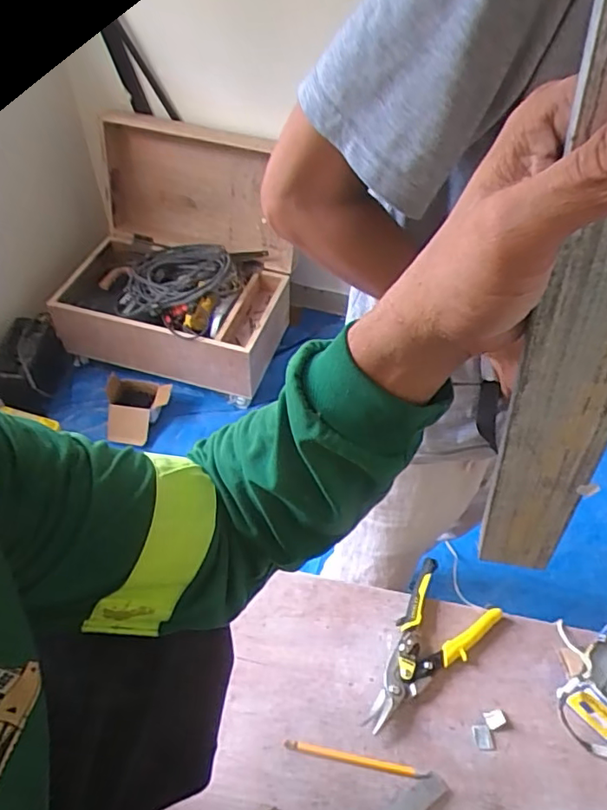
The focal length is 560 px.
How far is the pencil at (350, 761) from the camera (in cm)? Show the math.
Edge pixels: (283, 744), (430, 777)
True size across the view: about 18.6 cm
Apparent size = sqrt((430 - 283)^2 + (777 - 744)^2) = 151 px
Depth = focal length * true size / apparent size = 560 * 18.6 / 151 = 69.0 cm
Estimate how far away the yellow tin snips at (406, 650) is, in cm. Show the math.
Edge pixels: (430, 558), (373, 734)
True size across the view: about 25.3 cm
Apparent size = sqrt((430 - 373)^2 + (734 - 558)^2) = 185 px
Depth = focal length * true size / apparent size = 560 * 25.3 / 185 = 76.6 cm
